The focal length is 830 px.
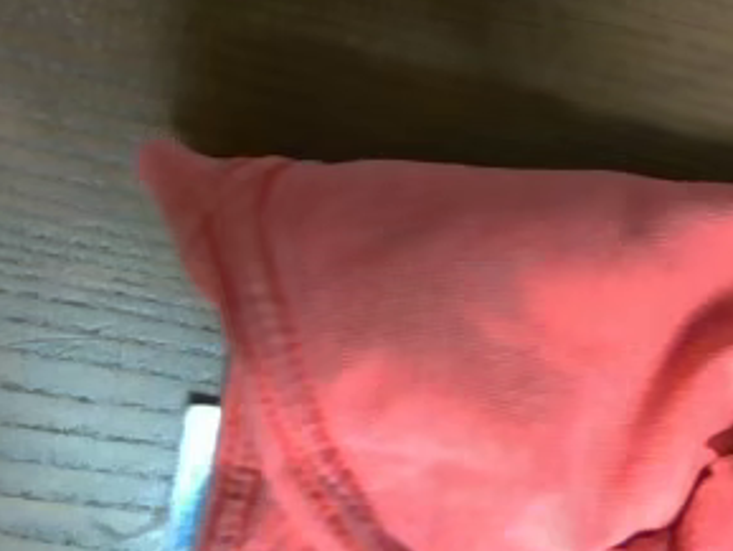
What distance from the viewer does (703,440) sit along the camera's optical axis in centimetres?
16.6

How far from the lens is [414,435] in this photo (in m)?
0.15

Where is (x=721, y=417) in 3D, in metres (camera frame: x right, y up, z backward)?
(0.075, -0.030, -0.166)

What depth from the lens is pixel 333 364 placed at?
0.15 m

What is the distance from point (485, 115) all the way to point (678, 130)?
1.73 inches

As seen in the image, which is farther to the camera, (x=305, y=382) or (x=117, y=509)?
(x=117, y=509)

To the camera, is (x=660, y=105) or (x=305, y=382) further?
(x=660, y=105)

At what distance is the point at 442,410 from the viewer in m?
0.15

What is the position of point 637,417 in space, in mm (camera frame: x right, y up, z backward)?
(55, -29, -160)

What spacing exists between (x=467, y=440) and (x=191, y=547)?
6.5 cm

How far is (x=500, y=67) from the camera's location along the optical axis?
0.17m

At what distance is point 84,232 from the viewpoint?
16.3 cm

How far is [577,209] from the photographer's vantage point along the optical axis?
0.503 ft

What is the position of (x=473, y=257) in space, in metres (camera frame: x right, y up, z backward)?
(0.020, 0.003, -0.149)

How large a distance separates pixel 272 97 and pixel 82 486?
0.281 ft

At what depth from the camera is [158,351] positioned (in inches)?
6.62

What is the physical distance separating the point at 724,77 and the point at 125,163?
12.5cm

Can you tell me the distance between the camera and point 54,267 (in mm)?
163

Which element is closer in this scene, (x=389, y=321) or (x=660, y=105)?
(x=389, y=321)

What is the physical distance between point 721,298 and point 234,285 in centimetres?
9.4
